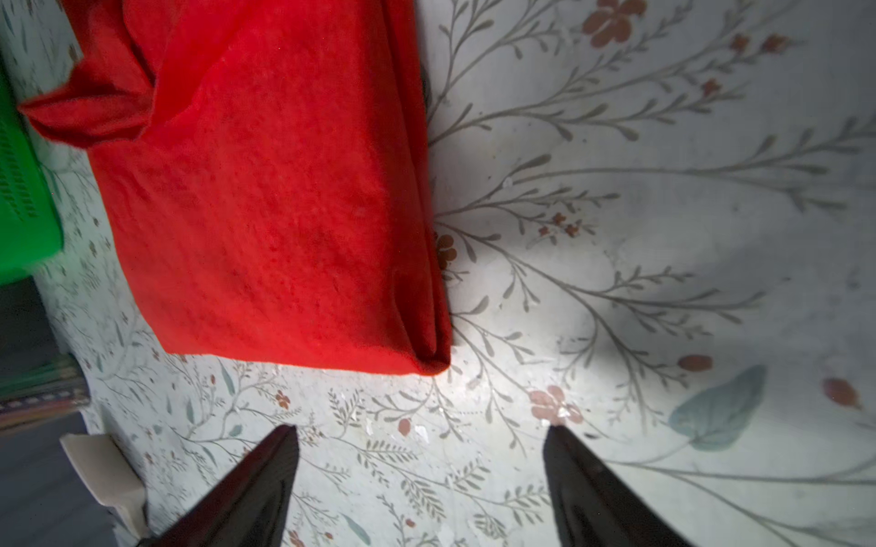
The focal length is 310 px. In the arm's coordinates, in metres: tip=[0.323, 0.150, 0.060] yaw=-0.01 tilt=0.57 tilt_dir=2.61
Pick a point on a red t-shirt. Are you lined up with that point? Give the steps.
Red t-shirt: at (275, 213)
Where the gripper would land: (474, 366)
Gap right in the image ≈ -0.088 m
Gap up in the image ≈ 0.063 m
Image right, in the arm's axes = (cos(yaw), sin(yaw)) = (cos(-0.01), sin(-0.01)) = (1.000, -0.010)
Image up, in the arm's axes = (-sin(yaw), cos(yaw)) = (0.010, 1.000)
Move = gap right × image right + gap up × image up = -0.088 × (1.000, -0.010) + 0.063 × (0.010, 1.000) = (-0.087, 0.064) m
Goal = tip + move = (0.323, 0.150) + (-0.087, 0.064) = (0.236, 0.214) m
Distance to move = √((-0.087)² + 0.064²) = 0.108 m
Lined up (within 0.02 m)? 0.108 ≥ 0.02, so no
